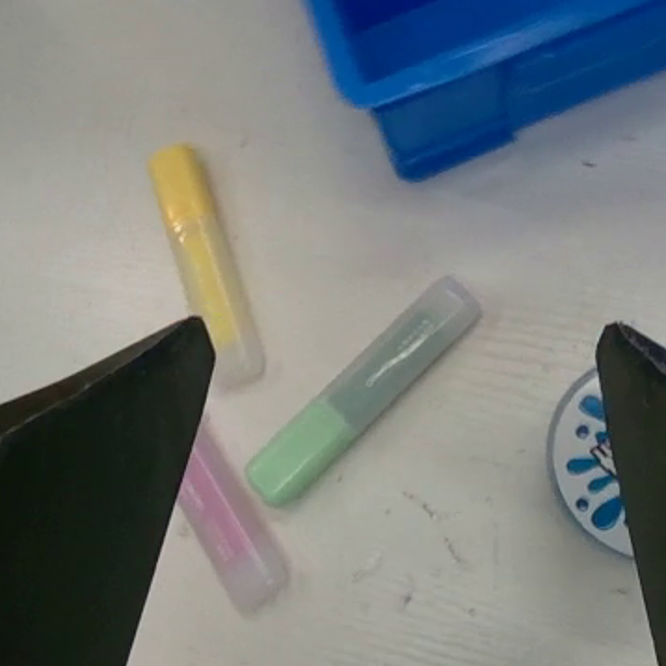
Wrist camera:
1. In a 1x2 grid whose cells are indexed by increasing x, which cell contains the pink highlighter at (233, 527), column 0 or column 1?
column 0
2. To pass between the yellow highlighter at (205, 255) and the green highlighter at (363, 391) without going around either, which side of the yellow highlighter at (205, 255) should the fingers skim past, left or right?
right
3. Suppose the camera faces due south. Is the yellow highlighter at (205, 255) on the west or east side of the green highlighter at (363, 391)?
east
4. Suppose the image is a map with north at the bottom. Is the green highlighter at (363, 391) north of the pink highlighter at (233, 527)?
no
